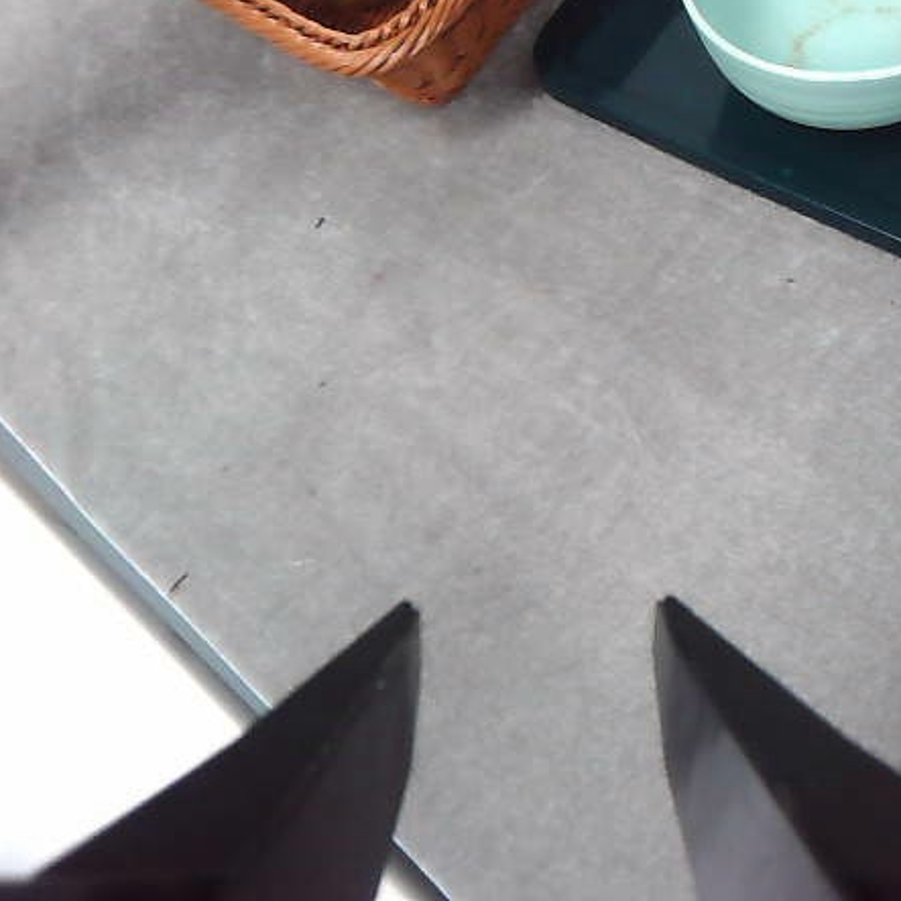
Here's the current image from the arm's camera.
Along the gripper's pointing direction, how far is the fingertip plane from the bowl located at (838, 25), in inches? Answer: 10.8 in
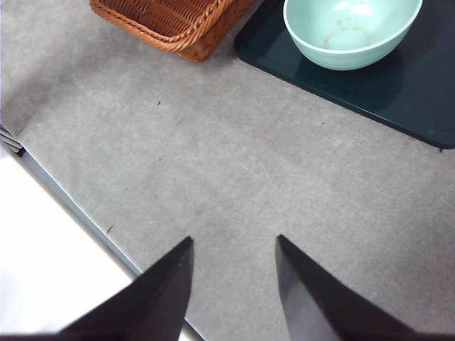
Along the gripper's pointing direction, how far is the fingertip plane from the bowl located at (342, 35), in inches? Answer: 10.7 in
